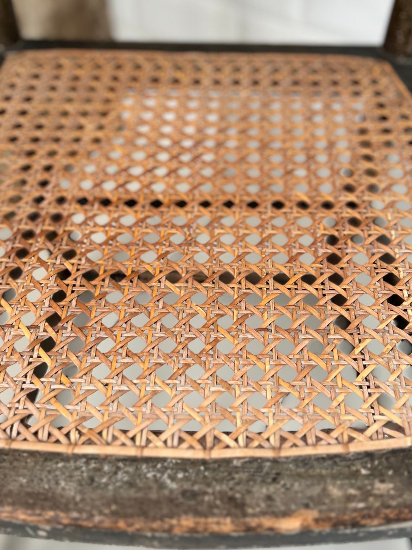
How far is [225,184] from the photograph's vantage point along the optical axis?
57 cm

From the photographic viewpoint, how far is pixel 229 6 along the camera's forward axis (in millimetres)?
971

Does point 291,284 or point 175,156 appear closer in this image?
point 291,284

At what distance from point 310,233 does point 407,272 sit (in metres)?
0.08

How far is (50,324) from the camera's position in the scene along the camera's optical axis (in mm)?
470

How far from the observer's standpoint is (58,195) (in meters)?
0.56

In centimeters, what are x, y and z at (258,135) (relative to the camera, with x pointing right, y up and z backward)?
(5, 13, -61)

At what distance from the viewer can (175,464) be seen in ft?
1.32

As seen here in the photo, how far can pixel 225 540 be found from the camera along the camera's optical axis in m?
0.39

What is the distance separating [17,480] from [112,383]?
0.08 meters

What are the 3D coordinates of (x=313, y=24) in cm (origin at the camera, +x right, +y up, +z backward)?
(15, 34, -91)

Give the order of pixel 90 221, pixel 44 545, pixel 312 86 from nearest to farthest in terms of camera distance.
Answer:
1. pixel 90 221
2. pixel 312 86
3. pixel 44 545

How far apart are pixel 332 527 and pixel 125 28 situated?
934 mm

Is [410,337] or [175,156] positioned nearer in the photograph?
[410,337]

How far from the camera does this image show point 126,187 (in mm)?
587

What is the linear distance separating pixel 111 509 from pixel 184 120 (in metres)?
0.37

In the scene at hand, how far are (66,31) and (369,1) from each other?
466 millimetres

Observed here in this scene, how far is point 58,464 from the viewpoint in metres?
0.40

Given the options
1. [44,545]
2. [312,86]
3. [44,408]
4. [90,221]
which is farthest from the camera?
[44,545]

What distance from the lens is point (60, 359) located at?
1.46 feet

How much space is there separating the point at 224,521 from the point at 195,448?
45 millimetres

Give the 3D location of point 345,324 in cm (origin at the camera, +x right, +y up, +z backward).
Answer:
(11, -4, -55)

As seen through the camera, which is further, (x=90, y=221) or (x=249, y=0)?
(x=249, y=0)
